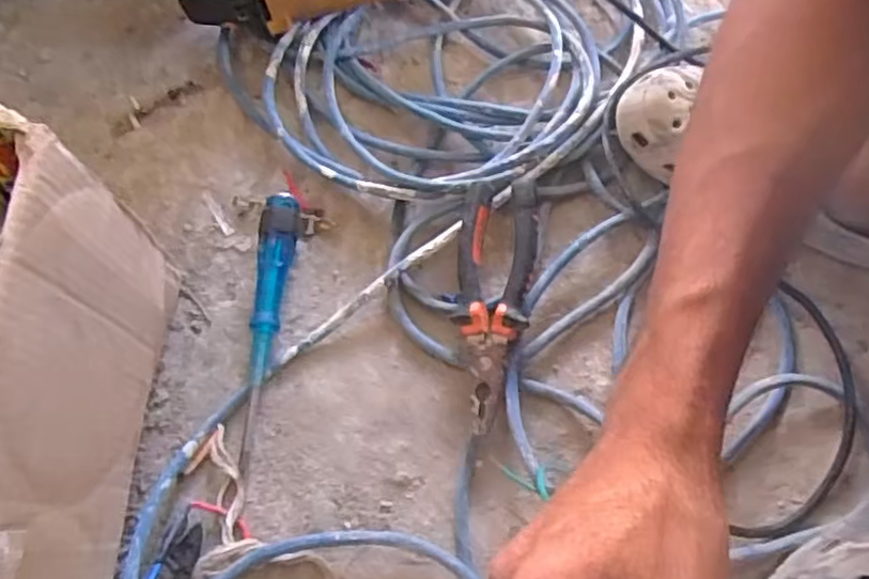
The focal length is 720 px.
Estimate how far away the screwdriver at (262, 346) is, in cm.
52.4
